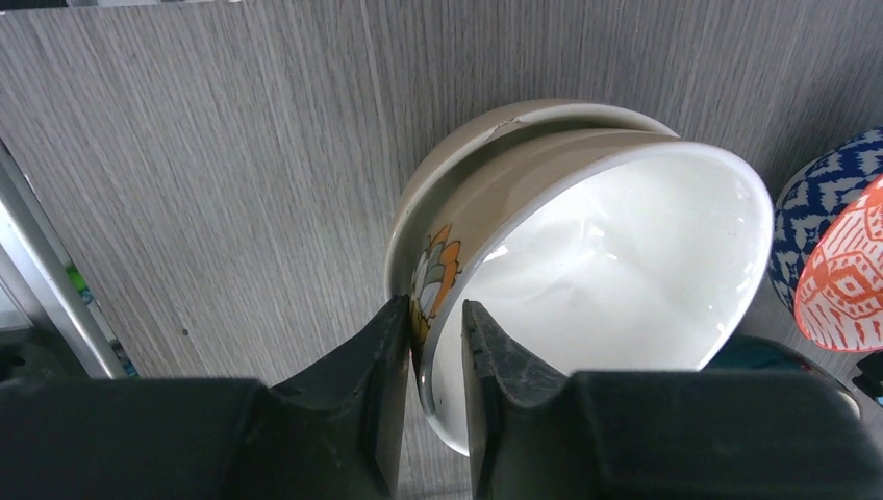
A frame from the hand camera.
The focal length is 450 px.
Question: Tell me whether the blue-white patterned bowl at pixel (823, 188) sits left of the fingers. Write 1 for yes and 0 for no.
Answer: 0

Question: How far is the blue-white patterned bowl in front of your fingers, counting only the gripper's forward direction, in cm? Roughly is fine.
Answer: 6cm

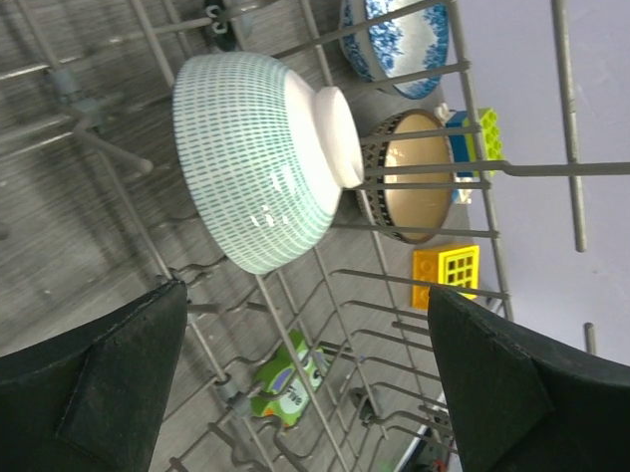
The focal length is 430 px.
Question: Tell me whether the white-teal bowl at pixel (267, 142) sits left of the fingers. Write 1 for yes and 0 for no.
Answer: 1

Question: How far is the blue-and-white floral bowl at pixel (399, 48) in front of your fingers, counting only the gripper's forward direction, in cm? Roughly is fine.
Answer: 30cm

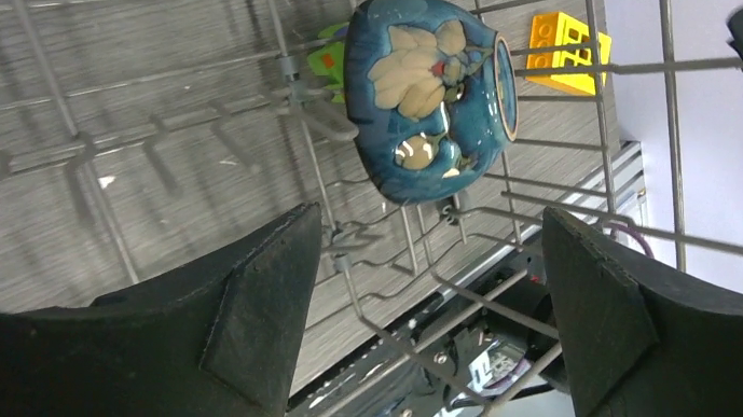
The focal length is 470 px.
Question: Tell me whether the dish rack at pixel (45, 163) sits left of the fingers. Write 1 for yes and 0 for no.
Answer: 1

Question: How far is the dish rack in front of your fingers, counting only the gripper's forward direction, in cm? Roughly is fine.
Answer: 7cm

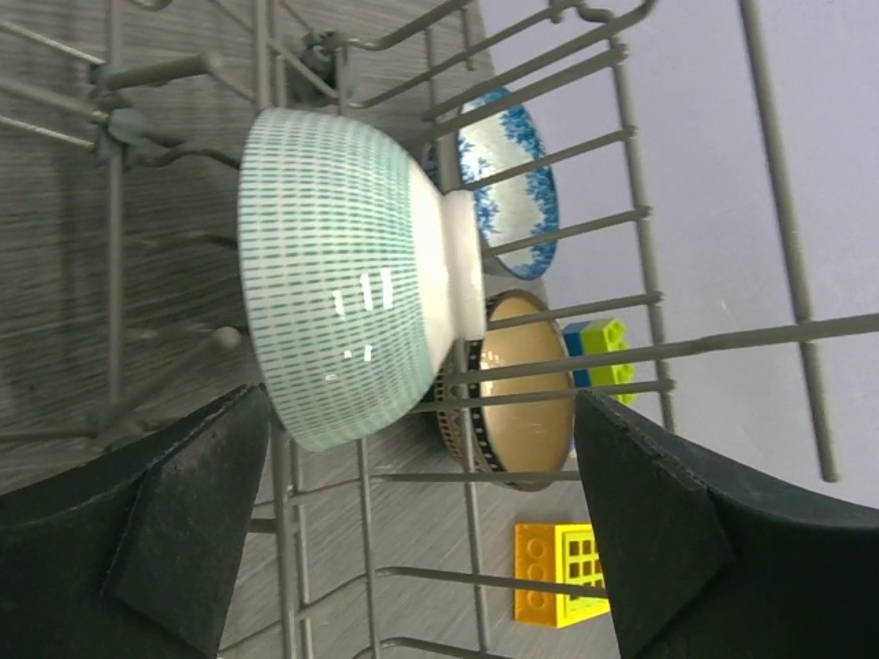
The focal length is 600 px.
Question: Tell me whether the tan bowl at pixel (525, 429) sits left of the fingers. Write 1 for yes and 0 for no.
Answer: 0

Question: How far is the tan bowl at pixel (525, 429) in front of your fingers, counting only the gripper's forward direction, in cm? Roughly is fine.
Answer: 10cm

